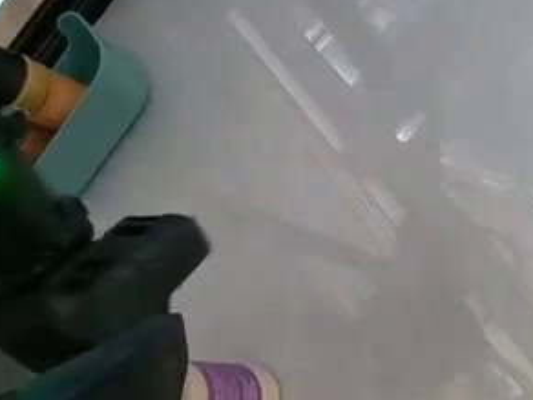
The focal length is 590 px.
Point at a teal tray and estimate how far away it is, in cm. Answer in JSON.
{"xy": [64, 170], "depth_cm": 50.8}
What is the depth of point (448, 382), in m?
0.33
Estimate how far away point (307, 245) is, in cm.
40.3
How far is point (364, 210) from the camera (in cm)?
38.6
